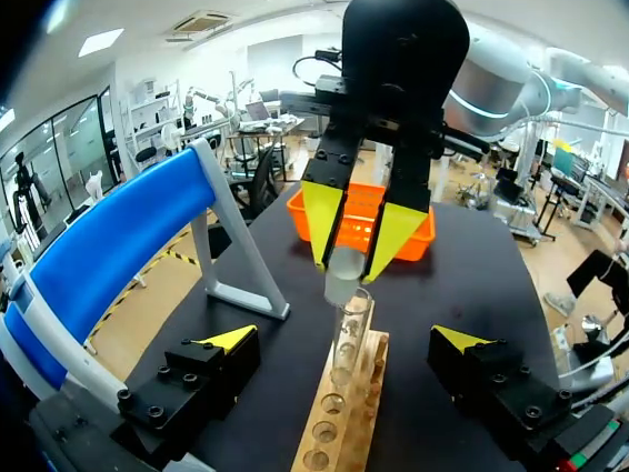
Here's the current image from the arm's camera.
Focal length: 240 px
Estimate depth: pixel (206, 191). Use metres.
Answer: 0.238
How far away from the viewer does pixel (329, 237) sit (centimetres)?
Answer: 10.8
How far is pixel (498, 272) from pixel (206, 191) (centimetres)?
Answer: 54.8
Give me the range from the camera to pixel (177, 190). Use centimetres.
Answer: 20.3
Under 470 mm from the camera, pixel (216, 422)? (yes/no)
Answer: Yes.
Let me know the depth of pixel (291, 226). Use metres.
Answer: 0.569
